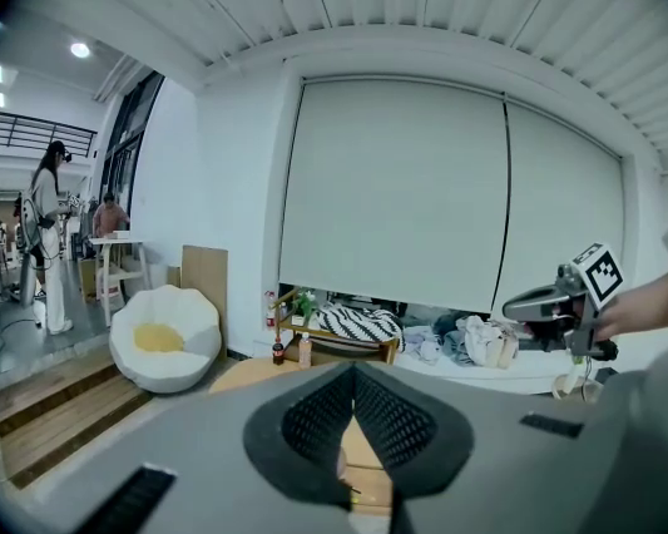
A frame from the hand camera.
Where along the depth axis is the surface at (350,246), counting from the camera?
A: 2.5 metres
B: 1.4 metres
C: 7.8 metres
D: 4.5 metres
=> B
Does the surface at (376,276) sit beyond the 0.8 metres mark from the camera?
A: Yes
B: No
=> A
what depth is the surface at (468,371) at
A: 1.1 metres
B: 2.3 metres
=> A
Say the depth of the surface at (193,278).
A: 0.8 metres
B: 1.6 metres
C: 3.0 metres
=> B
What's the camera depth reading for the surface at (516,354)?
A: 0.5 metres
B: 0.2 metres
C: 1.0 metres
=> C
